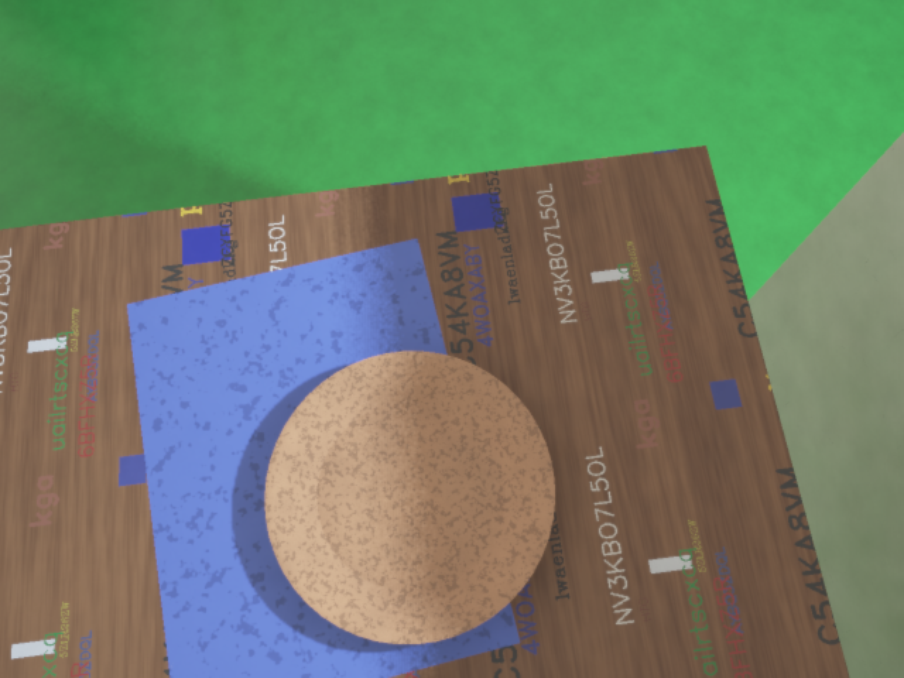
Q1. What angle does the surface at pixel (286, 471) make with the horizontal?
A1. 27°

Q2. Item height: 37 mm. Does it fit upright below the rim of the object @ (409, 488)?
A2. no

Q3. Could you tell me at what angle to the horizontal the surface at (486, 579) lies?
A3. 26°

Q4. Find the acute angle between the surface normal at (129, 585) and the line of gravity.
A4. 0°

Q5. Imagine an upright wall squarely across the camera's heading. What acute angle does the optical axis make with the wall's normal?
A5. 71°

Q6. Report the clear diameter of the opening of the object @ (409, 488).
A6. 216 mm

